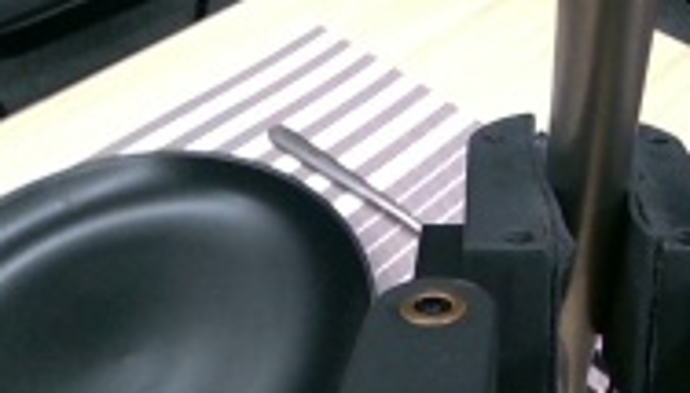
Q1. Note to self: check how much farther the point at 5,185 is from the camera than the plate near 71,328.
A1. Approximately 79 mm

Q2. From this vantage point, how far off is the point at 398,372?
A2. Approximately 64 mm

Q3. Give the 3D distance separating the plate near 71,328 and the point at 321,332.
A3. Approximately 108 mm

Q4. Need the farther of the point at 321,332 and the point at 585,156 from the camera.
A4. The point at 321,332

